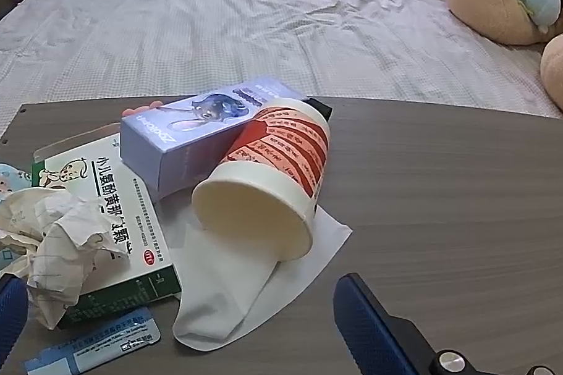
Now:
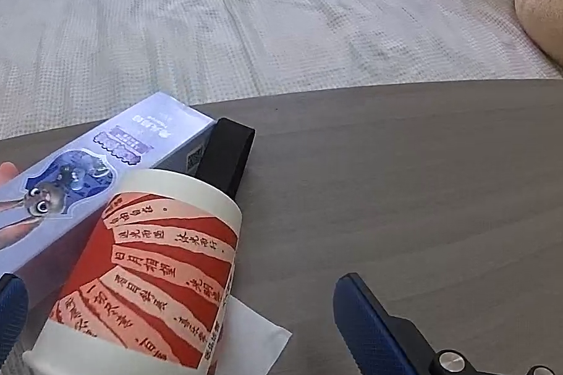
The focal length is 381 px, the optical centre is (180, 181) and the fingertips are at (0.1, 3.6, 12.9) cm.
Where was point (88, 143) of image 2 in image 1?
[228, 92]
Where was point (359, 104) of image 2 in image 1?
[401, 109]
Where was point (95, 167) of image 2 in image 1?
[236, 103]
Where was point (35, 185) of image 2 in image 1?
[198, 105]
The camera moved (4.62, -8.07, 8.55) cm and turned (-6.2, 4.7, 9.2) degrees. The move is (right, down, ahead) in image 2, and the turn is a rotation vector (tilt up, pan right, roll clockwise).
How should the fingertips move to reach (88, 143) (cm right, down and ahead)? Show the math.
Match in image 1: (228, 92)
Lens distortion: small
Without the rotation = (228, 92) rotated by (6.2, -4.7, -9.2) degrees = (179, 44)
Disparity in y = 44 - 143 = -99 px
Pixels from centre = 44 - 181 = -137 px
Depth = (focal length * move down - pixels from centre * move ahead) / disparity = (381 * (-8.07) - (-137) * 8.55) / (-99) = (-3074.67 - (-1171.35)) / (-99) = -1903.32 / (-99) = 19.2 cm
Right of the camera ≈ -4.8 cm
Down from the camera ≈ -2.0 cm
Offset = (right, down, depth) - fingertips = (-4.8, -2.0, 19.2) - (0.1, 3.6, 12.9) = (-4.9, -5.6, 6.3) cm
Between the fingers? no
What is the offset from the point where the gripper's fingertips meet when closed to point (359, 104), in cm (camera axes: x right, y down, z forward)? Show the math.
Match in image 1: (401, 109)
Lens distortion: too large to triangulate
Depth by eye ≈ 23.5 cm
Right of the camera ≈ 12.2 cm
Down from the camera ≈ -5.3 cm
Offset = (right, down, depth) - fingertips = (12.2, -5.3, 23.5) - (0.1, 3.6, 12.9) = (12.1, -8.9, 10.6) cm
Between the fingers? no
